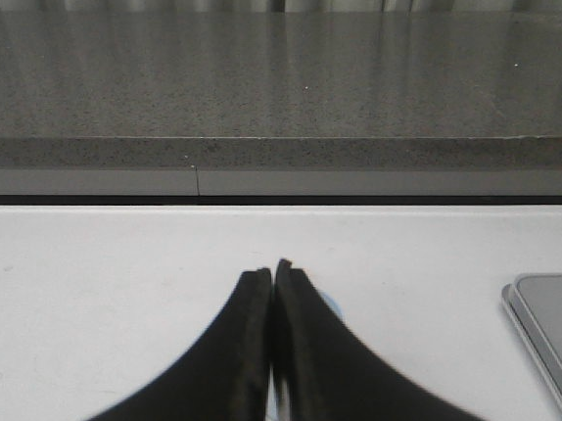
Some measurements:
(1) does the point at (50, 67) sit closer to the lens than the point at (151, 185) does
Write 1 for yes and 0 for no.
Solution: 0
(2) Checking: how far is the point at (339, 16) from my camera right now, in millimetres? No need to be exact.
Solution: 1015 millimeters
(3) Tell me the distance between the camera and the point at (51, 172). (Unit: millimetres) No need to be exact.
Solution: 578 millimeters
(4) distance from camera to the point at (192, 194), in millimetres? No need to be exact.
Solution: 602 millimeters
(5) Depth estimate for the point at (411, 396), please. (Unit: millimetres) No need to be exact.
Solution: 68 millimeters
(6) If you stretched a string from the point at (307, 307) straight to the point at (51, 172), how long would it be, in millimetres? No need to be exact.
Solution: 560 millimeters
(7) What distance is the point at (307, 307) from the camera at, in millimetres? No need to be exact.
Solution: 99 millimeters
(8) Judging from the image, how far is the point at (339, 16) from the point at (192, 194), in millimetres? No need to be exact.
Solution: 618 millimeters
